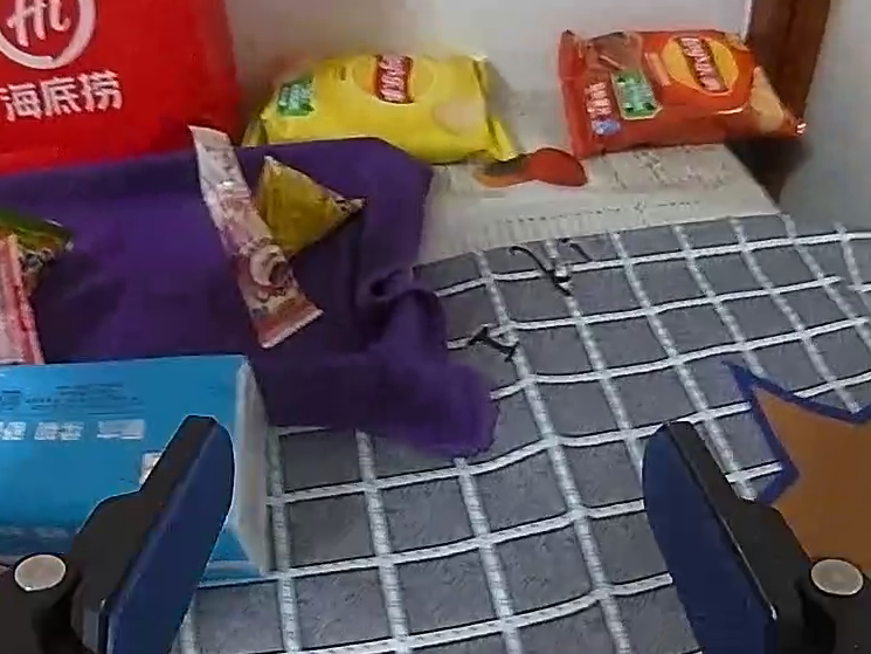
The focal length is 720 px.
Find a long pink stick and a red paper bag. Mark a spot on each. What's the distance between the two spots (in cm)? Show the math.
Long pink stick: pixel (256, 256), depth: about 37.2 cm
Red paper bag: pixel (63, 11), depth: about 40.0 cm
Offset in the image plane: about 21.2 cm
Depth offset = 40.0 - 37.2 = 2.8 cm
Distance = sqrt(offset in the image plane^2 + depth offset^2) = sqrt(21.2^2 + 2.8^2) = 21.4 cm
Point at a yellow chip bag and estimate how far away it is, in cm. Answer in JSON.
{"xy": [391, 104], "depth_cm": 50.6}
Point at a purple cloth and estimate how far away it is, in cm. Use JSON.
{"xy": [145, 268], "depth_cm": 42.2}
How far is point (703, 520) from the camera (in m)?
0.081
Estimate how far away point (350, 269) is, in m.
0.409
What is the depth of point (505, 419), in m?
0.334
